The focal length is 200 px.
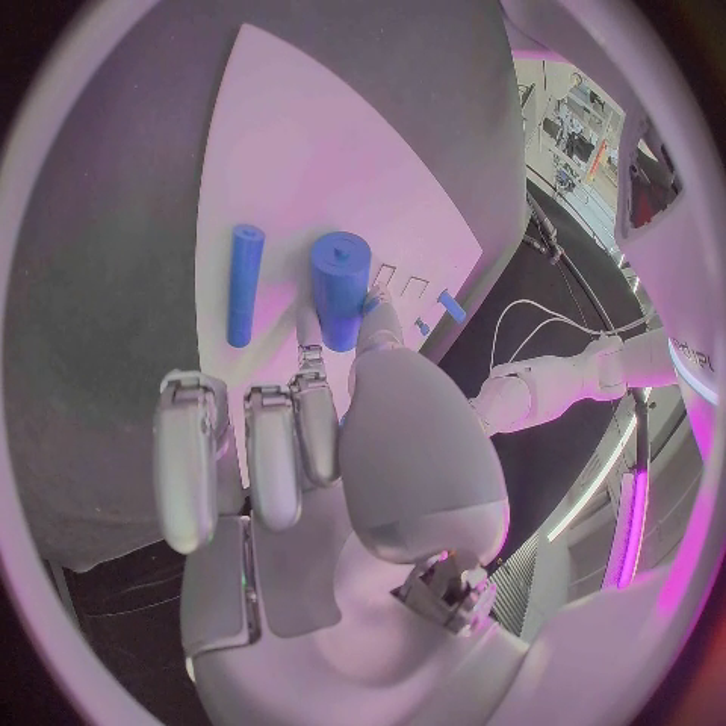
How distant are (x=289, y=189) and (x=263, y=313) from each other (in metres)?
0.061

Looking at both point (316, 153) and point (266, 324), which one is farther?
point (266, 324)

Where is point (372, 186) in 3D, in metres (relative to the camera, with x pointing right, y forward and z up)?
(0.011, 0.108, 0.087)

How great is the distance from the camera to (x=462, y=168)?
14.3cm

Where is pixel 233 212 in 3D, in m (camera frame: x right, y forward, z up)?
(-0.054, 0.072, 0.053)

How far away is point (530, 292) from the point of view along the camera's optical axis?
55.9 cm

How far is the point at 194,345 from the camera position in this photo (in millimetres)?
101

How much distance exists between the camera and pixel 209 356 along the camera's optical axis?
10.8 centimetres

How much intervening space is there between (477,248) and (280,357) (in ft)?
1.054

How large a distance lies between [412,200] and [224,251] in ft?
0.430

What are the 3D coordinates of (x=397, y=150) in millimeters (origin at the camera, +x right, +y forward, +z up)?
(26, 100, 106)

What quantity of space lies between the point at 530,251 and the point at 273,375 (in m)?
0.856

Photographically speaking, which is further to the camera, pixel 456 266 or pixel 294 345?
pixel 456 266

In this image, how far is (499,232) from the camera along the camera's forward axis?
1.026ft

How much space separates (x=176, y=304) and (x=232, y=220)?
0.047 meters

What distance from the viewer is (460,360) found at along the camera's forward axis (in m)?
0.762

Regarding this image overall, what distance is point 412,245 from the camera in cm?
16.8

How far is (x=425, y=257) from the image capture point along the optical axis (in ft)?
0.641

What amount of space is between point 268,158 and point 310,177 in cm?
2.3

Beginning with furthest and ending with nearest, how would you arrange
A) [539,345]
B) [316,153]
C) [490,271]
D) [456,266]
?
1. [539,345]
2. [490,271]
3. [456,266]
4. [316,153]

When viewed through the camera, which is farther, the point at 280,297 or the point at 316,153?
the point at 280,297

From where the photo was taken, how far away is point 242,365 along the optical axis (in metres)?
0.132

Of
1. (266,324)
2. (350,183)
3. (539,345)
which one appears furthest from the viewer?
(539,345)
